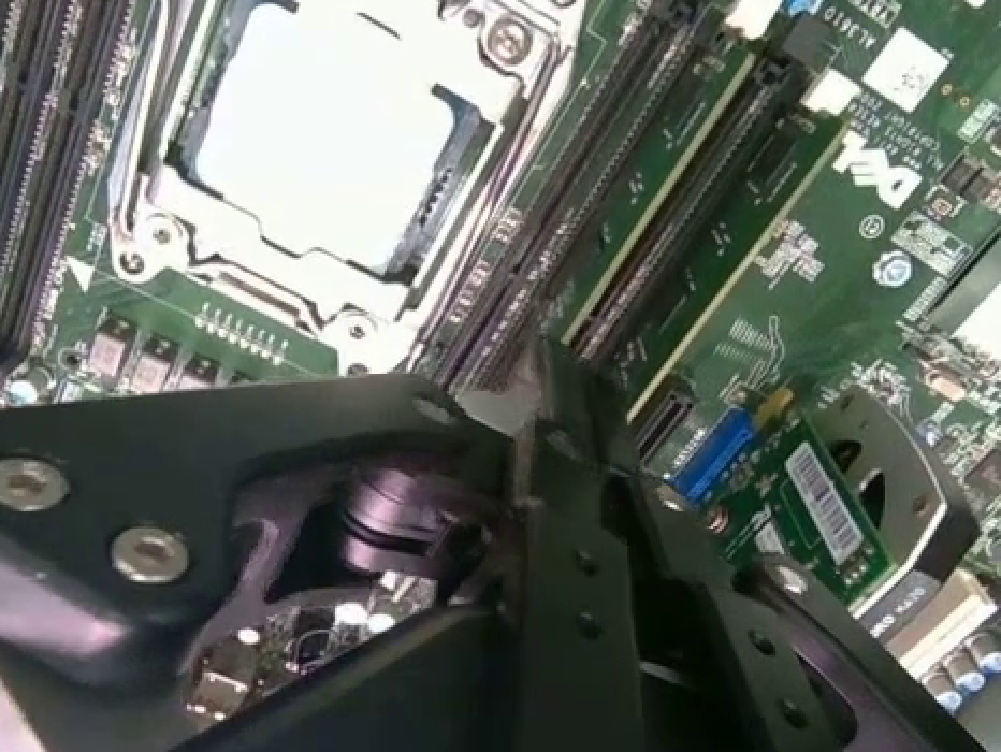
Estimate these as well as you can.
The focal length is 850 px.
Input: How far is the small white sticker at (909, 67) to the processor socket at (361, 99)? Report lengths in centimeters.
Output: It's about 10.9 cm.
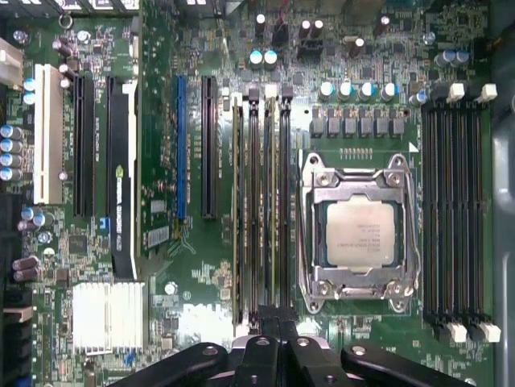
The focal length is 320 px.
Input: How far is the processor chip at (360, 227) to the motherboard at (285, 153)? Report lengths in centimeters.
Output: It's about 6.7 cm.
